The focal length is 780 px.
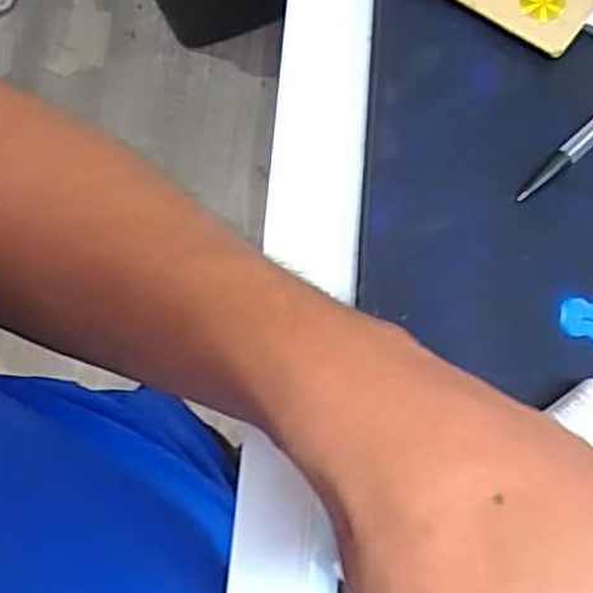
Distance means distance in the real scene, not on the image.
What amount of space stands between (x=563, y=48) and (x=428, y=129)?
6.7 centimetres

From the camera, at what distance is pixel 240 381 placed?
21.3 centimetres

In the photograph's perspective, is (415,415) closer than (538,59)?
Yes

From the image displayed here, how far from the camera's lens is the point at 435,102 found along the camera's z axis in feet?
1.07

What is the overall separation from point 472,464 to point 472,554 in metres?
0.02

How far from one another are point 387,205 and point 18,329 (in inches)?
5.99

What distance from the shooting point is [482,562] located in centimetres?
15.9

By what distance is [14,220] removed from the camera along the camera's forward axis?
0.27 meters

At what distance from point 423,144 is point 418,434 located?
173 mm

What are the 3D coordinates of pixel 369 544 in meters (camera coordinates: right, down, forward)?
(0.016, 0.054, 0.173)

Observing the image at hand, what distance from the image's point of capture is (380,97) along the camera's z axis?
0.33 m

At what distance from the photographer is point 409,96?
33.1 cm

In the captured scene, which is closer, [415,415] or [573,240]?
[415,415]

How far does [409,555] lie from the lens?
0.17 meters

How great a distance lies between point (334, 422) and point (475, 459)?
0.111 feet

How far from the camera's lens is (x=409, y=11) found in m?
0.34

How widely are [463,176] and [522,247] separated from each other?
0.126 feet

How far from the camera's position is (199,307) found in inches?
8.84

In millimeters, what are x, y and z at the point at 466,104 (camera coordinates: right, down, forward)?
(72, -82, 323)

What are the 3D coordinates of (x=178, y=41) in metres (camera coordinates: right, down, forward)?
(-0.221, -0.491, 1.516)
